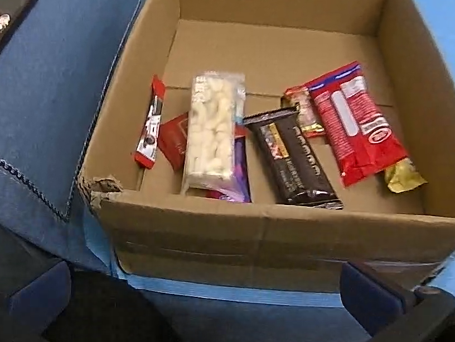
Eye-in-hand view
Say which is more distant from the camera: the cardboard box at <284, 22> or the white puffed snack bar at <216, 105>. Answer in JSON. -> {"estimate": "cardboard box"}
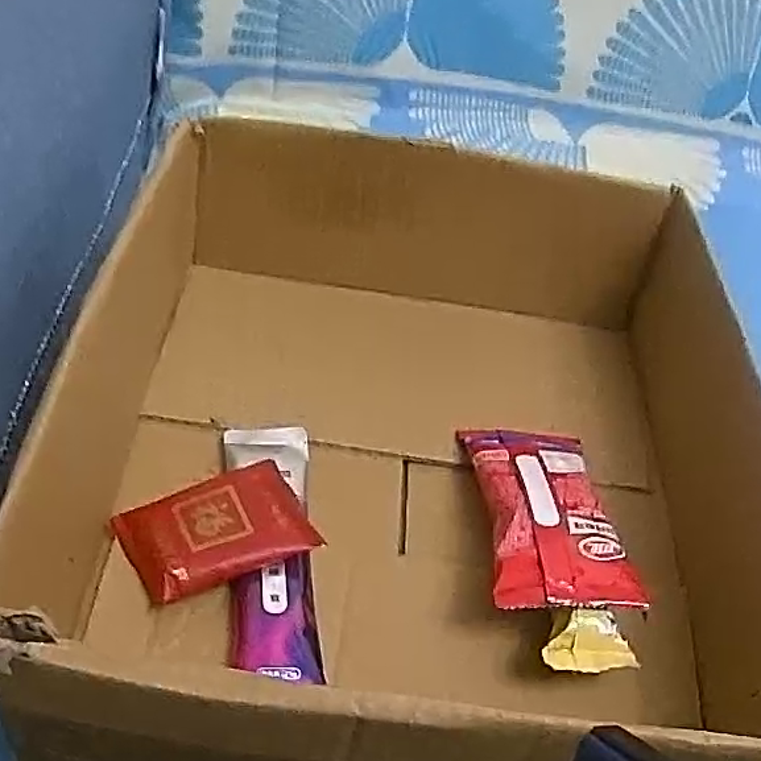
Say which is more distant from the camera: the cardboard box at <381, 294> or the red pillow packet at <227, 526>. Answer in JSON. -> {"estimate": "cardboard box"}
